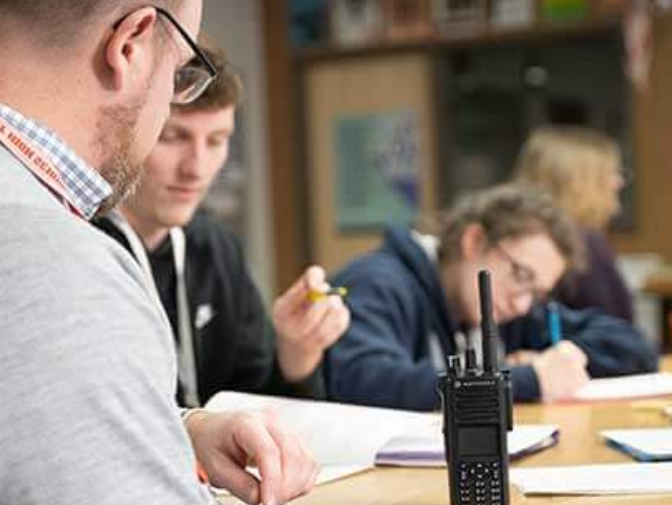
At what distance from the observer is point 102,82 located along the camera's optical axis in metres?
1.09

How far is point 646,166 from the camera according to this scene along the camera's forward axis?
23.3 feet

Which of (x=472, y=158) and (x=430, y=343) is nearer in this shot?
(x=430, y=343)

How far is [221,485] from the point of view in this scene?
4.37ft

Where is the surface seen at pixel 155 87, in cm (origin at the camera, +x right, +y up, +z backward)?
(-16, 14, -113)

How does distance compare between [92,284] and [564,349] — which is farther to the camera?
[564,349]

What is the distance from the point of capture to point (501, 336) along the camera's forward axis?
113 inches

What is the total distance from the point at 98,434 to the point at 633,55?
6.55m

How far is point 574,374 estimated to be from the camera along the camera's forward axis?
2255 millimetres

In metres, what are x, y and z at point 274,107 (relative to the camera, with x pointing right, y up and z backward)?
(-0.38, 0.90, -8.17)

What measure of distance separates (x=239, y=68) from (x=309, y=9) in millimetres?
564

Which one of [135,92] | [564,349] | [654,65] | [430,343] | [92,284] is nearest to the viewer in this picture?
[92,284]

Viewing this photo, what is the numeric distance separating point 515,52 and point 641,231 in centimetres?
126

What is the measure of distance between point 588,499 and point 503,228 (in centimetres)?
131

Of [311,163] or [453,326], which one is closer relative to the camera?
[453,326]

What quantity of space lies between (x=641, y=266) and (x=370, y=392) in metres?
4.83

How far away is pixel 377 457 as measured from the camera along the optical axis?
5.43ft

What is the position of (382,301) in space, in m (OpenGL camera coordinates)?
(0.09, -0.10, -2.56)

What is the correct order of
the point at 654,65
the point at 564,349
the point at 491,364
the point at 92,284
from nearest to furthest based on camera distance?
1. the point at 92,284
2. the point at 491,364
3. the point at 564,349
4. the point at 654,65

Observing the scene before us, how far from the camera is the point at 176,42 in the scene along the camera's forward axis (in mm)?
1137

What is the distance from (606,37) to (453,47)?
90 cm

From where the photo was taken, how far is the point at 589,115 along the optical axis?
7.34 metres

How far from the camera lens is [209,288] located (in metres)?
2.47
